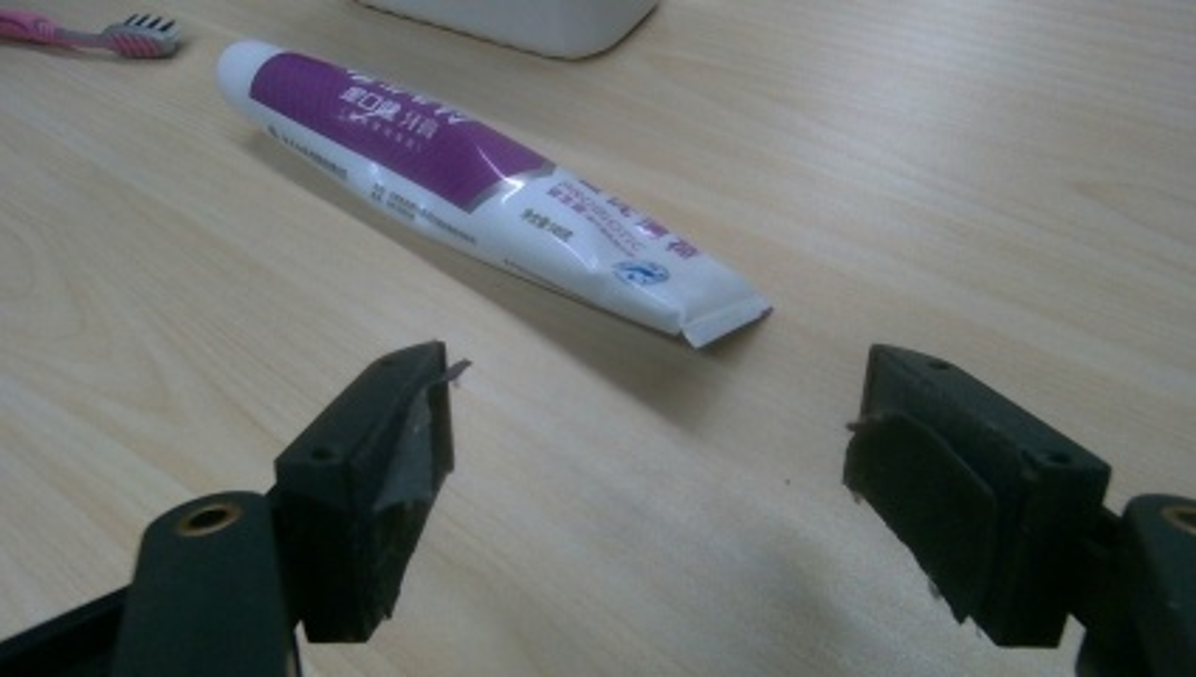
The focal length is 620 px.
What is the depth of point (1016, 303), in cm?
15.7
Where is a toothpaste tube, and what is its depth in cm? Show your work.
Pixel: (432, 167)
Edges: (460, 249), (516, 145)
Apparent size = √((516 - 460)² + (249 - 145)²) = 118 px
Physical size ≈ 3.2 cm
Depth = focal length · physical size / apparent size = 620 · 3.2 / 118 = 16.8 cm
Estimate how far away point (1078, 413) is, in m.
0.139
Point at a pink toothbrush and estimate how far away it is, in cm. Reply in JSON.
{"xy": [142, 38], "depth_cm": 25.9}
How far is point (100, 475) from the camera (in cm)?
15.3
